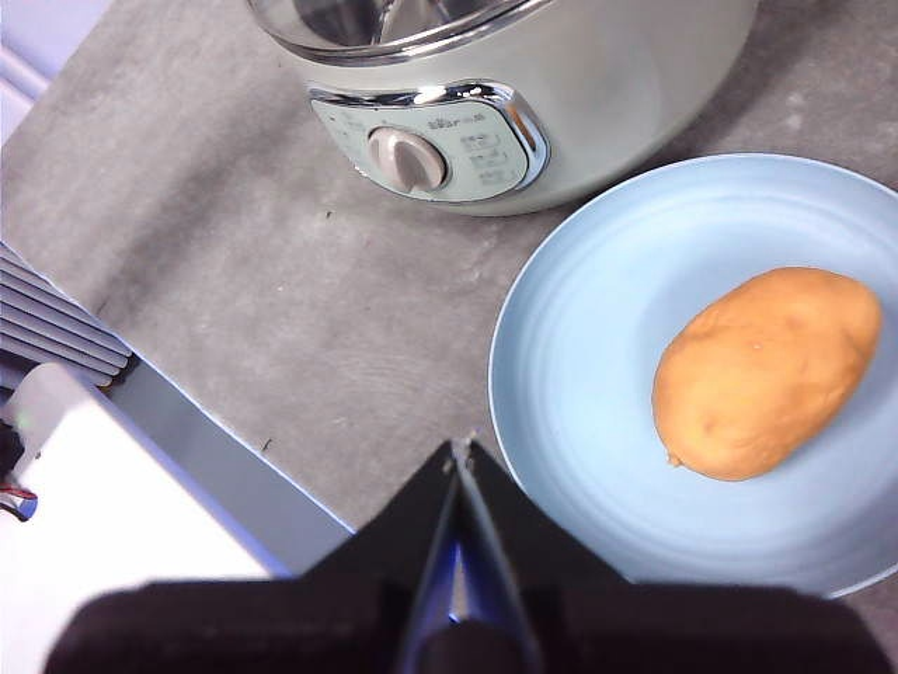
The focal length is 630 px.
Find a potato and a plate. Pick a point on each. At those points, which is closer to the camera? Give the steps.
Potato: at (768, 371), depth ≈ 22.4 cm
Plate: at (590, 323), depth ≈ 31.8 cm
Compare the depths: 22.4 < 31.8
Answer: potato
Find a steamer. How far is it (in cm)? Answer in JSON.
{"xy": [632, 84], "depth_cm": 27.7}
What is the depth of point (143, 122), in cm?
57.4
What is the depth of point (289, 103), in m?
0.497
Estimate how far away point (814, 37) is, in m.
0.334
